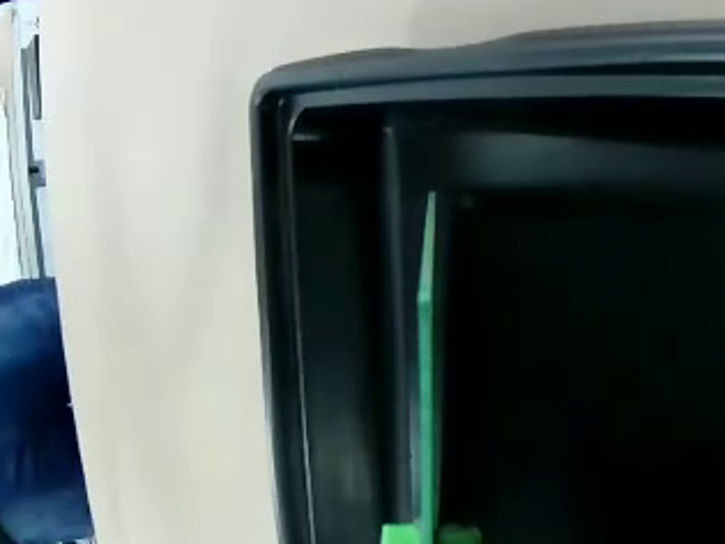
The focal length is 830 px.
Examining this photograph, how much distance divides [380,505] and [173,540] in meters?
0.231

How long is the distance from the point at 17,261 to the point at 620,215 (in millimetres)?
1394

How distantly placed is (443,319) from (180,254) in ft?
0.569

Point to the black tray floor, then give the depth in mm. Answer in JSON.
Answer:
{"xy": [673, 376], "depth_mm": 131}

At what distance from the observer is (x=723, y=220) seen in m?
0.119

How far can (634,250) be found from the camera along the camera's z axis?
0.442 feet

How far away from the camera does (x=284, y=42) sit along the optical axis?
0.234 meters

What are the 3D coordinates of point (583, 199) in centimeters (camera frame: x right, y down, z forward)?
(3.9, -1.3, 14.3)

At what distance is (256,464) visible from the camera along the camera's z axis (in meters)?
0.290

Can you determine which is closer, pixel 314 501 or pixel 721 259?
pixel 721 259

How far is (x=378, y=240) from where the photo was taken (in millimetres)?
190

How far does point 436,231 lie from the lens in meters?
0.176

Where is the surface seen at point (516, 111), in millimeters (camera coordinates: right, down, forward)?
(27, -29, 144)

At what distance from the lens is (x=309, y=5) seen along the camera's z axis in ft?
0.725

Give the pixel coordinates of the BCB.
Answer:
(424, 356)

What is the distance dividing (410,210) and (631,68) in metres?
0.088

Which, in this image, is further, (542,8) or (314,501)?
(314,501)

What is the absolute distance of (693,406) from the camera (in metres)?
0.128
